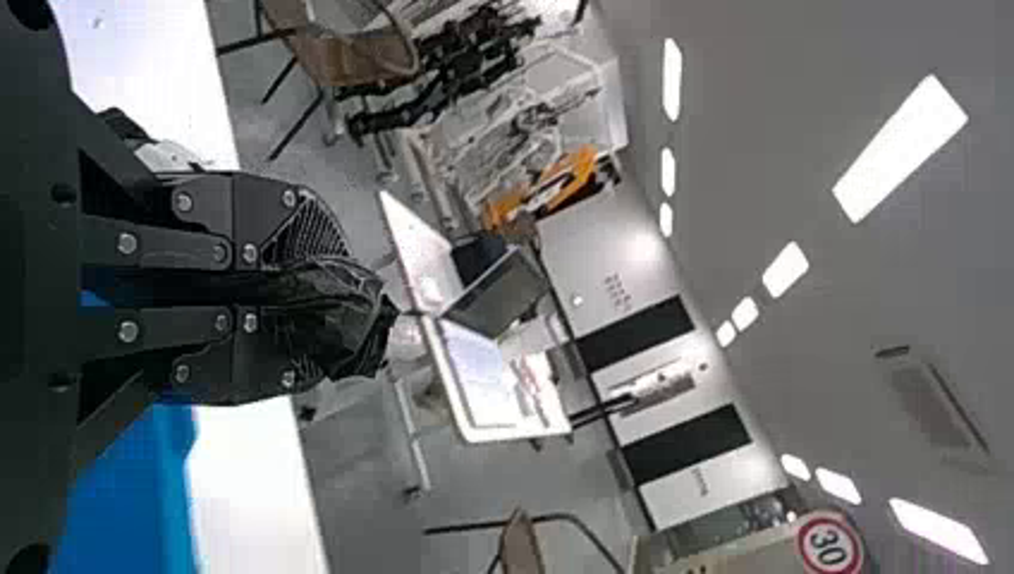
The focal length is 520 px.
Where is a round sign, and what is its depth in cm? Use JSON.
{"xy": [828, 544], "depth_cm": 389.1}
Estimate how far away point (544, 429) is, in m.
1.61
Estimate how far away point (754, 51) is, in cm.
369.0
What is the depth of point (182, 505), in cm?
24.8
